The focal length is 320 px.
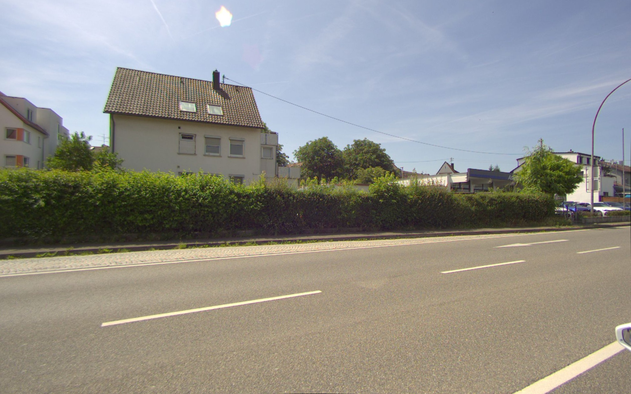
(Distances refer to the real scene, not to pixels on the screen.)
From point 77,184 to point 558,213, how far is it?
25.6 m

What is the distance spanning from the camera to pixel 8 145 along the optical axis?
3421 cm

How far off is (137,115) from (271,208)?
1597 cm

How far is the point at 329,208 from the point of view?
14364mm

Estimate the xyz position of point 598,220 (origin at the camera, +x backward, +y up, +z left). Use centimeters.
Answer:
(-2195, -136, -1903)

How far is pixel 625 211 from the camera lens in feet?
83.3

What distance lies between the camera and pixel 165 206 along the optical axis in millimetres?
11743

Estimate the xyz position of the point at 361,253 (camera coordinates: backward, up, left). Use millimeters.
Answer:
(-8801, -1432, -1194)

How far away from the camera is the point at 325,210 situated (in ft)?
46.9

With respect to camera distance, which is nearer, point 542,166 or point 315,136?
point 542,166

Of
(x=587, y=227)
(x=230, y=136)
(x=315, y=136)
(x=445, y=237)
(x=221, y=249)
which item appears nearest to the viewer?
(x=221, y=249)

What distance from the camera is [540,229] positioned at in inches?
638

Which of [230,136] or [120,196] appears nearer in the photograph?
[120,196]

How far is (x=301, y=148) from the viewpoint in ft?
171

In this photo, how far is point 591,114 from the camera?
2326 cm

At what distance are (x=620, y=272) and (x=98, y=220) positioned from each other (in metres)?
14.5

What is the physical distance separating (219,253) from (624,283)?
8.65m

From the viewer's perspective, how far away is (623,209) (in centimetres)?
2575

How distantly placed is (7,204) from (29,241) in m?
1.24

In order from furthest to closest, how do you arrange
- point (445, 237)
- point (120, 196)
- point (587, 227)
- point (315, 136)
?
point (315, 136), point (587, 227), point (445, 237), point (120, 196)

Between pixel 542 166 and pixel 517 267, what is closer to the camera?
pixel 517 267

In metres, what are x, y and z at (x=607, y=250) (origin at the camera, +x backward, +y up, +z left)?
(-9.71, -1.46, -8.68)

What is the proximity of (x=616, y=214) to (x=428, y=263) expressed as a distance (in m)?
26.3
